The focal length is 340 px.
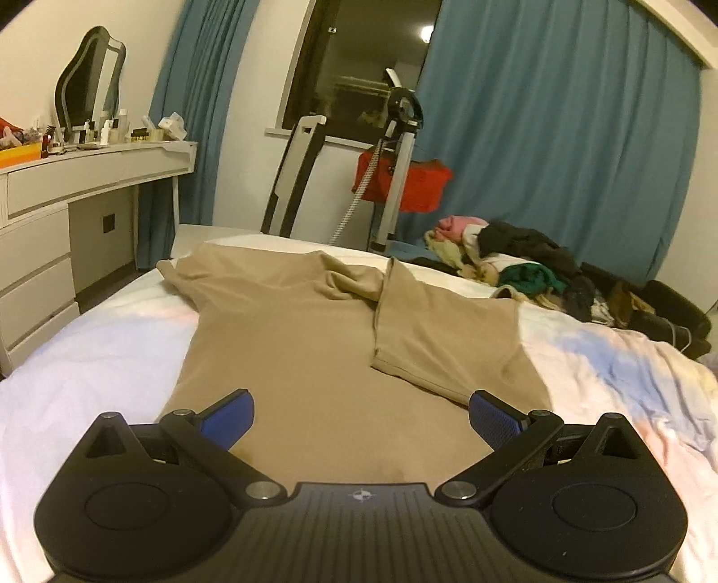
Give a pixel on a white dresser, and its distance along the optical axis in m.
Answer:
(90,179), 0.771 m

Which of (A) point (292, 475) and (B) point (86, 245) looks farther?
(B) point (86, 245)

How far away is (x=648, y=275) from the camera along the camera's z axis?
1538 mm

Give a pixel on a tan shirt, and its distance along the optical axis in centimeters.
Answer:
(291, 340), 35.0 centimeters

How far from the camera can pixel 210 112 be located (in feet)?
4.444

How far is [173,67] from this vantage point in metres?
1.194

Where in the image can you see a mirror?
(90,85)

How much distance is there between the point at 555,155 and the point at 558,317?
1.226 m

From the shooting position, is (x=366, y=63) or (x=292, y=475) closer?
(x=292, y=475)

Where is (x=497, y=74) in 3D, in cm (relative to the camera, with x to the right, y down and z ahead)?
(63.4, -113.0, 120.5)

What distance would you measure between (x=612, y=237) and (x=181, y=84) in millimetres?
2481

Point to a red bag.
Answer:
(404, 184)

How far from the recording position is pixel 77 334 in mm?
260

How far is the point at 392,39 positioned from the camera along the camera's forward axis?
134.2 centimetres

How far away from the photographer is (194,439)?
0.249 ft

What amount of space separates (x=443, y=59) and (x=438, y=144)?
432 millimetres

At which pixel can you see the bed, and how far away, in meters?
[90, 349], 0.250 meters

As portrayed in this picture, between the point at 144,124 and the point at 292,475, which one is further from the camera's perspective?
the point at 144,124

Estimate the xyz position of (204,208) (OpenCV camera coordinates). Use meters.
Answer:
(-0.861, -0.558, 1.604)

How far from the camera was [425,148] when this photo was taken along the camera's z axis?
55.65 inches

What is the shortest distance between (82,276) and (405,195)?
1.597 m

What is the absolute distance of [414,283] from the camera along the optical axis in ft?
1.463
